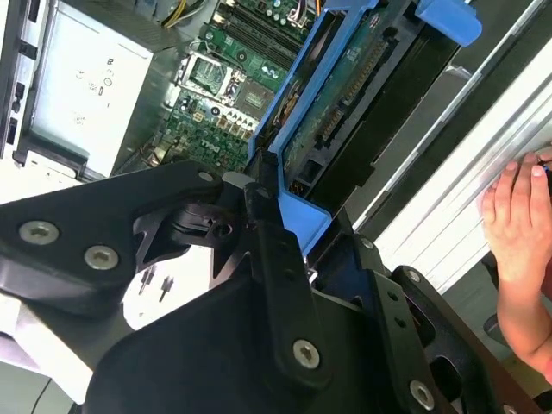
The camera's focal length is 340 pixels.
Tell me the distance from the viewpoint to the blue bracket at [297, 221]. Measure in cm.
approx. 12.2cm

How far does the camera sit from point [261, 397], in cm?
approx. 6.0cm

Can you see whether point [66, 36] or point [400, 323] is farther from the camera?
point [66, 36]

Of point [213, 68] and point [15, 272], which lies nearer to the camera?
point [15, 272]

how far the blue bracket at [297, 221] from point [66, 36]
Measure in cm.
approx. 26.8cm

